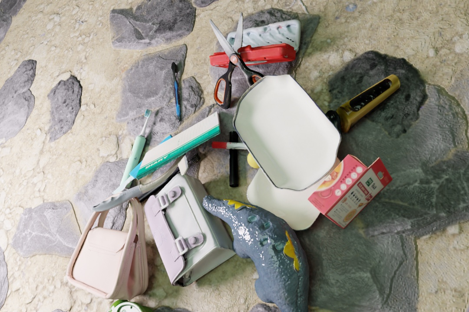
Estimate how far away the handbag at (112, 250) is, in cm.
90.6
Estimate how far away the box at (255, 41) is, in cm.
92.3
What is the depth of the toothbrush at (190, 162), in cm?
96.2
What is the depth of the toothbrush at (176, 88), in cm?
106.0
